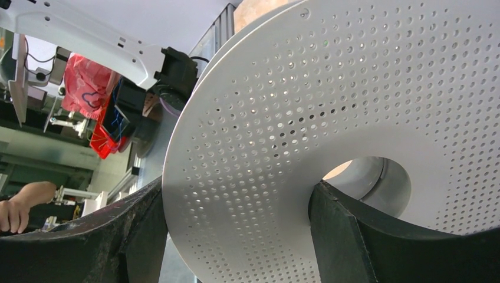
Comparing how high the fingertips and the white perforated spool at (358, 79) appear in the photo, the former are lower.
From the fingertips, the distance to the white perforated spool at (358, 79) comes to 8.3 centimeters.
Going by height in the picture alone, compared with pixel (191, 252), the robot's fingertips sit higher.
